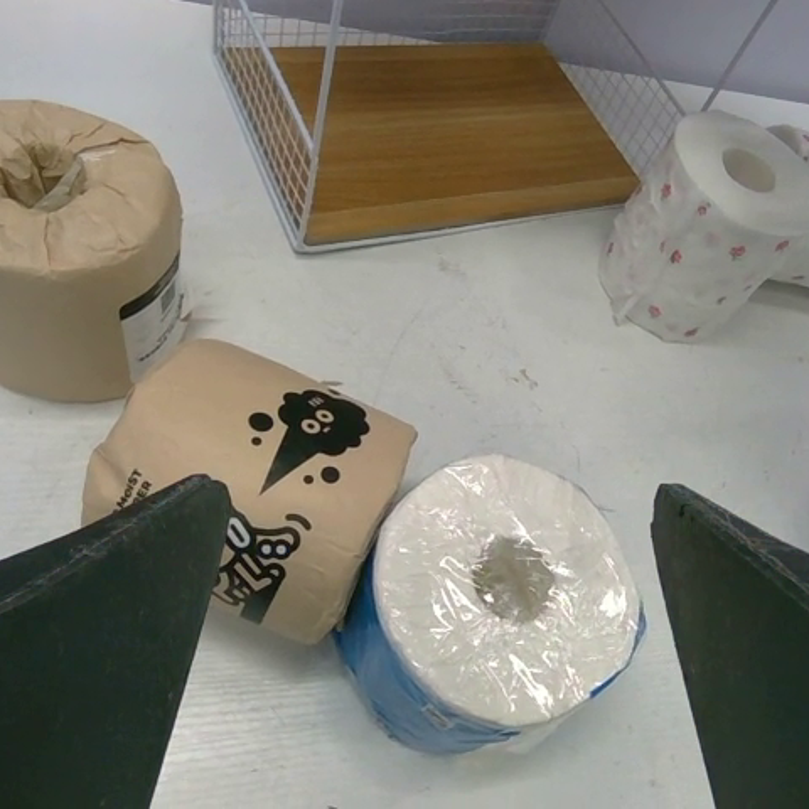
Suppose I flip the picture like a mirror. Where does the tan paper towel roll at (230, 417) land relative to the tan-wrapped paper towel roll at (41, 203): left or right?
left
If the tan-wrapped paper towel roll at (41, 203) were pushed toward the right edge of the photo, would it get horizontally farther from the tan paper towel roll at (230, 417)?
no
